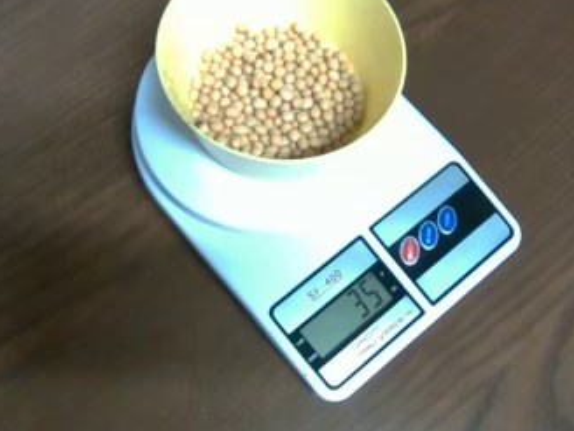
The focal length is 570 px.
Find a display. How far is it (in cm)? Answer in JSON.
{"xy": [364, 298], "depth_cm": 30.7}
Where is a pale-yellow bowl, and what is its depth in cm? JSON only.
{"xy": [345, 13], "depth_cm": 29.7}
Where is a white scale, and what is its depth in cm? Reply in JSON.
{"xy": [349, 249], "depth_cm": 31.0}
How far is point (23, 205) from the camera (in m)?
0.331
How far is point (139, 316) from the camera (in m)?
0.318
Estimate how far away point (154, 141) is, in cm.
30.5
